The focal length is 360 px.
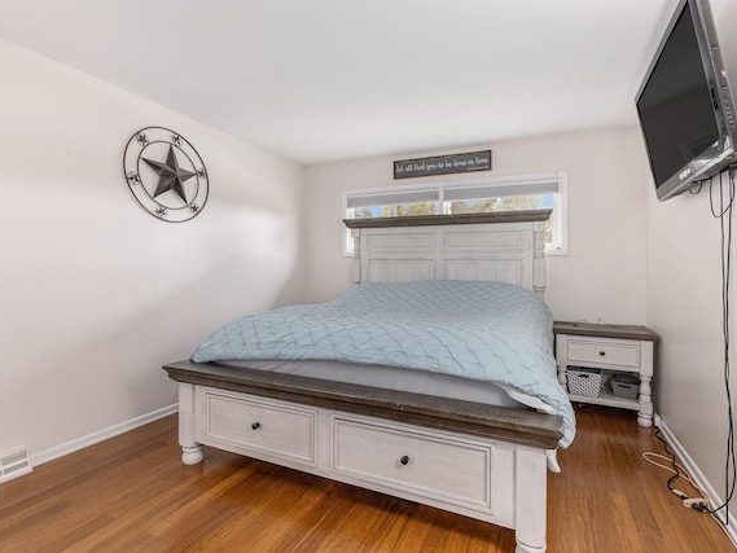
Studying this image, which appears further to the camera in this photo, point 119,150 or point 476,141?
point 476,141

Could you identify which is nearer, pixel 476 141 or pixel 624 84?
pixel 624 84

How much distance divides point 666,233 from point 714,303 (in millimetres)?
909

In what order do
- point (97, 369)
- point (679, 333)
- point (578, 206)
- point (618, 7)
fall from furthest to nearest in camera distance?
point (578, 206) → point (97, 369) → point (679, 333) → point (618, 7)

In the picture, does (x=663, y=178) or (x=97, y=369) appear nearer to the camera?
(x=663, y=178)

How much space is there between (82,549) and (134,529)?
0.16 metres

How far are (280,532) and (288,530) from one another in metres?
0.03

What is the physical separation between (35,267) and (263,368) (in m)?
1.43

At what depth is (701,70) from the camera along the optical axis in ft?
4.01

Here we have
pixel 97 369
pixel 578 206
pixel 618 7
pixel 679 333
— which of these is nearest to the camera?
pixel 618 7

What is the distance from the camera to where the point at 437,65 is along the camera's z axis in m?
2.07

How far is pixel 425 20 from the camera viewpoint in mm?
1705

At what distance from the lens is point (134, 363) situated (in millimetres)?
2553

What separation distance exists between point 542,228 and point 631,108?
3.47ft

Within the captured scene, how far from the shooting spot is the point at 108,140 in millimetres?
2401

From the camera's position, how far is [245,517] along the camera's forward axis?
1550 millimetres

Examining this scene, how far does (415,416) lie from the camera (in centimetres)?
137

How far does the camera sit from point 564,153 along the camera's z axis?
3.07 m

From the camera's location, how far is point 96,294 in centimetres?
234

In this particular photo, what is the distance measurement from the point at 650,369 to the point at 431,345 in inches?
76.0

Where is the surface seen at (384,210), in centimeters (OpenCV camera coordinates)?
(18, -72, 387)

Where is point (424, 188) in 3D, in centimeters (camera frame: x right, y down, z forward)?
(58, -90, 362)

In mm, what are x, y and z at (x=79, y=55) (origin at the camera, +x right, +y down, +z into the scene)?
(-1620, -1249, 2098)
